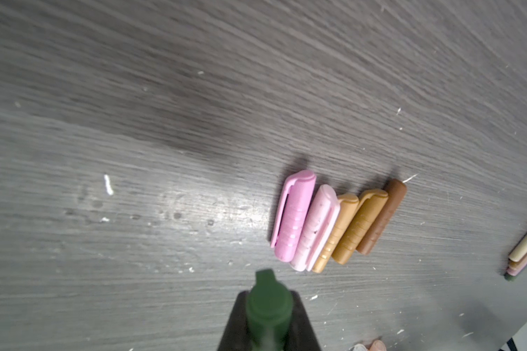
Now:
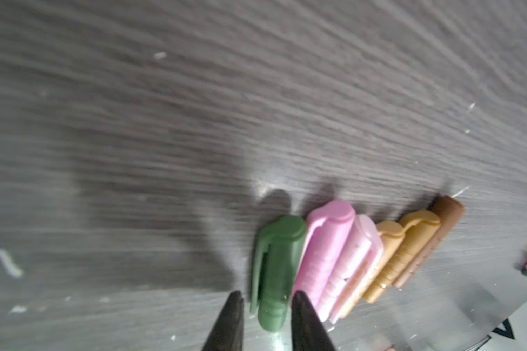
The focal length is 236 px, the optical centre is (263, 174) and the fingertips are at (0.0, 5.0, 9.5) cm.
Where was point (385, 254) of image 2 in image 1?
[344, 216]
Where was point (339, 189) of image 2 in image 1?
[307, 163]
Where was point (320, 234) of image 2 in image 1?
[292, 191]
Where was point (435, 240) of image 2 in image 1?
[388, 212]
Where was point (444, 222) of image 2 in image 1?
[392, 197]
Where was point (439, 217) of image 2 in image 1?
[388, 193]
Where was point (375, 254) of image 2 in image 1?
[334, 211]
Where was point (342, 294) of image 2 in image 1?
[313, 246]
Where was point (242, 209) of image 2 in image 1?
[241, 169]
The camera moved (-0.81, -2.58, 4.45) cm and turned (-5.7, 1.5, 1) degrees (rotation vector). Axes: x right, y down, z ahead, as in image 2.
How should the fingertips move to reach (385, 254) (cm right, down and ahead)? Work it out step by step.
Same point in image 1: (344, 216)
Lens distortion: small
With the camera's turn undone = (344, 216) rotated by (5.7, -1.5, -1) degrees = (337, 191)
Disparity in y = 191 - 254 = -63 px
Pixels from centre = 191 - 174 = 17 px
Depth = (focal length * move down - pixels from centre * move ahead) / disparity = (236 * (-2.58) - 17 * 4.45) / (-63) = (-608.88 - 75.65) / (-63) = -684.53 / (-63) = 10.9 cm
Right of the camera ≈ 5.7 cm
Down from the camera ≈ 3.5 cm
From the fingertips = (right, down, depth) - fingertips = (5.7, 3.5, 10.9) - (0.0, 5.0, 9.5) = (5.7, -1.5, 1.4) cm
Between the fingers? no
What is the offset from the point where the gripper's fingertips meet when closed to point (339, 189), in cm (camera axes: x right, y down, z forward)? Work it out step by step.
Same point in image 1: (307, 163)
Lens distortion: small
With the camera's turn undone = (307, 163) rotated by (5.7, -1.5, -1) degrees = (301, 139)
Disparity in y = 139 - 189 = -50 px
Pixels from centre = 139 - 174 = -35 px
Depth = (focal length * move down - pixels from centre * move ahead) / disparity = (236 * (-2.58) - (-35) * 4.45) / (-50) = (-608.88 - (-155.75)) / (-50) = -453.13 / (-50) = 9.1 cm
Right of the camera = (x - centre x) * depth / focal length = (339 - 263) * 9.1 / 236 = 2.9 cm
Down from the camera = (y - centre y) * depth / focal length = (189 - 174) * 9.1 / 236 = 0.6 cm
From the fingertips = (right, down, depth) - fingertips = (2.9, 0.6, 9.1) - (0.0, 5.0, 9.5) = (2.9, -4.4, -0.4) cm
Between the fingers? no
